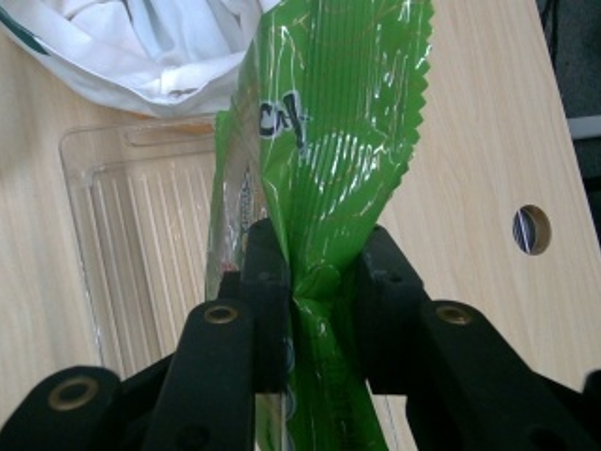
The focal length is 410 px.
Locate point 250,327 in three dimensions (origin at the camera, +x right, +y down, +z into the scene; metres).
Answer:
(-0.008, 0.017, 0.068)

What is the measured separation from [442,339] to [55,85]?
30.9 cm

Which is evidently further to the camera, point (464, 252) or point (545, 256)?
point (545, 256)

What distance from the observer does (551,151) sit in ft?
1.410

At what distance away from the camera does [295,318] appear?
86 mm

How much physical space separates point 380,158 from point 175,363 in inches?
2.24

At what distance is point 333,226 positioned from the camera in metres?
0.088

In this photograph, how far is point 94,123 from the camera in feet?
0.925

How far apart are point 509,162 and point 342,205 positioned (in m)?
0.380

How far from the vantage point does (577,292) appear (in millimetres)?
420

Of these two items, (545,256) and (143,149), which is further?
(545,256)

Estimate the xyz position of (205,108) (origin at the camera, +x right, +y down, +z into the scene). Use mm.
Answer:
(-54, -67, 230)

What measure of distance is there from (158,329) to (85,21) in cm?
22.4

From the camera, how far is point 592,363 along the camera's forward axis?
41.7cm

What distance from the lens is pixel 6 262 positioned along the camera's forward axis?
25.4 cm

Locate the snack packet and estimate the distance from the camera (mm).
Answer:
[333, 121], 86 mm

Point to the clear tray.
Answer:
(136, 254)

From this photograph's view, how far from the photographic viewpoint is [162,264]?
28.7 centimetres

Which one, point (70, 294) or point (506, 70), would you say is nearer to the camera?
point (70, 294)
